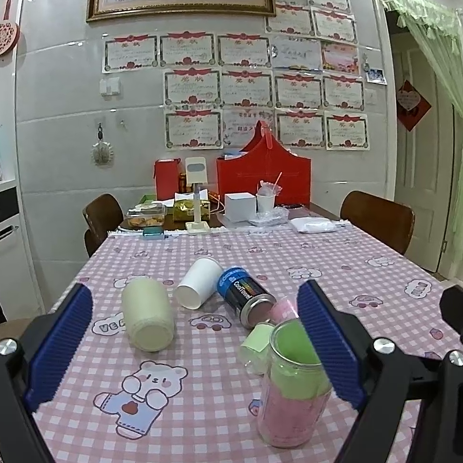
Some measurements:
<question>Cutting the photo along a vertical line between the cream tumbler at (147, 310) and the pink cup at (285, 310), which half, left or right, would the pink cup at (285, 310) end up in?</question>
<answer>Right</answer>
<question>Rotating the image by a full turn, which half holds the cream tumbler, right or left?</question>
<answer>Left</answer>
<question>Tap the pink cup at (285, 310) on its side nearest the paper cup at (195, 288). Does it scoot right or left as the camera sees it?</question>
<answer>Right</answer>
